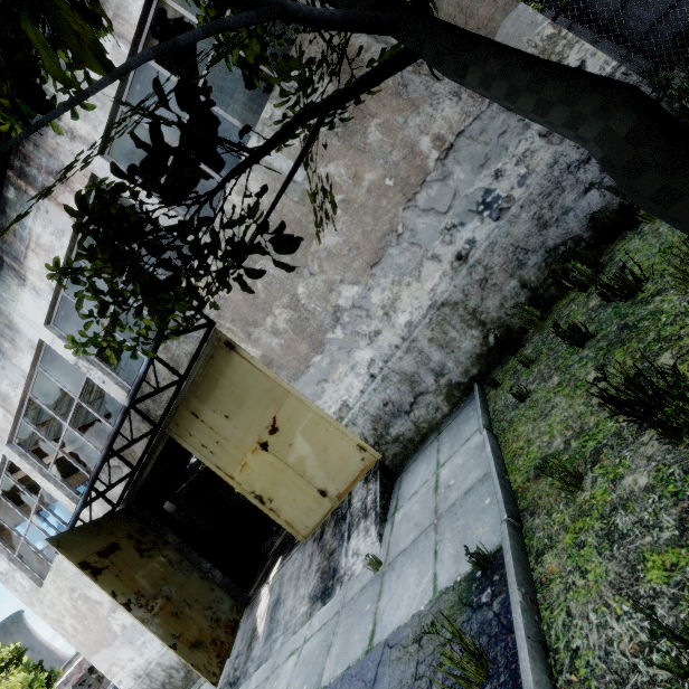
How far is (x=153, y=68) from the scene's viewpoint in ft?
22.2

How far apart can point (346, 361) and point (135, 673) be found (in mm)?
12031

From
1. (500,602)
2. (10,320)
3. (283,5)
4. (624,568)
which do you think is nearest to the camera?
(624,568)

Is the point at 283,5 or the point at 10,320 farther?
the point at 10,320

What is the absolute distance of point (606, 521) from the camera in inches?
85.4

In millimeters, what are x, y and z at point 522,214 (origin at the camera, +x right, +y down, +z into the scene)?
(2530, -1847, 5131)

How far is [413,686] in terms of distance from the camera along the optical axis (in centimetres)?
266

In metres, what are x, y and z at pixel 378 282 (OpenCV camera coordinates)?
(0.56, -1.01, 5.88)

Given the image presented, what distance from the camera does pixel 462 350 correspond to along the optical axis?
19.0 ft

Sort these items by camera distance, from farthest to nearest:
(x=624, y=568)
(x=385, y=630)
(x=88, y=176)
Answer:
(x=88, y=176) → (x=385, y=630) → (x=624, y=568)

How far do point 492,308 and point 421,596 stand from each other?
3963 mm

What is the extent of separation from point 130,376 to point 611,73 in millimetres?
18682

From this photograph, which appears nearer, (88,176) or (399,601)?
(399,601)

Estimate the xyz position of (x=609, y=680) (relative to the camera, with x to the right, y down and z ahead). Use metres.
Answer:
(1.19, 1.52, 1.63)

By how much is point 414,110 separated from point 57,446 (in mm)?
11110

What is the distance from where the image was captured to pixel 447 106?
5.05 meters

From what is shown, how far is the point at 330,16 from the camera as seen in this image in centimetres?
211

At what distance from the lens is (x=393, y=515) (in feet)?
17.6

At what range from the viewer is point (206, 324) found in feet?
21.6

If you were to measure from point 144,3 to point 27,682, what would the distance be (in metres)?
31.6

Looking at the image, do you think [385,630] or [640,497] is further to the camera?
[385,630]

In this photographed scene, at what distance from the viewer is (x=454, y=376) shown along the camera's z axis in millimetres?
5928

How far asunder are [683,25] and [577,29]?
9.32 feet
